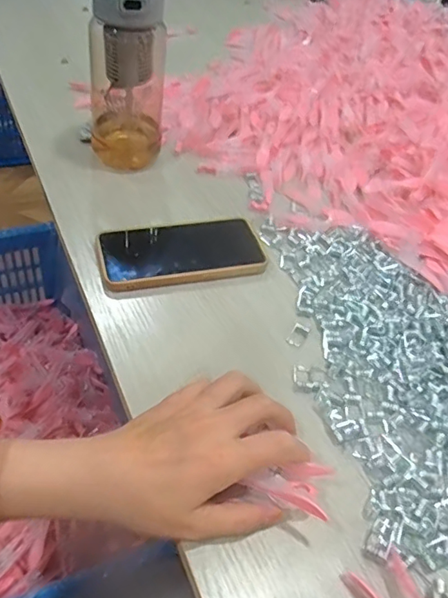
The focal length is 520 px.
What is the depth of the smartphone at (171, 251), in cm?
50.7
